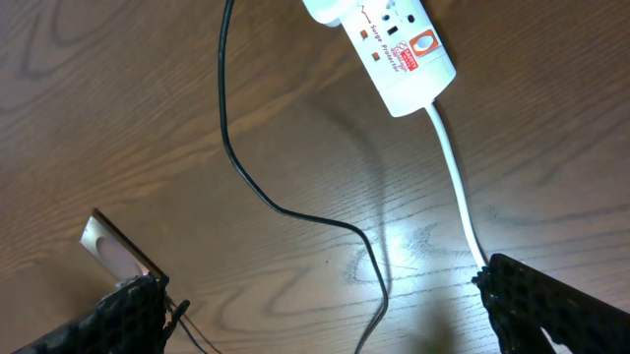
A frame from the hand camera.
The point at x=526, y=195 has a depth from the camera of 305 millimetres.
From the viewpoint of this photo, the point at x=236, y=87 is 371 millimetres away.
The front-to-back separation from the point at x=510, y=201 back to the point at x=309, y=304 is 111 millimetres.
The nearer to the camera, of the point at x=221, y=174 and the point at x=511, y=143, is the point at x=511, y=143.
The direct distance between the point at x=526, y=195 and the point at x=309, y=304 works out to 283 millimetres.
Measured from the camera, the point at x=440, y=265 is 350 millimetres away.
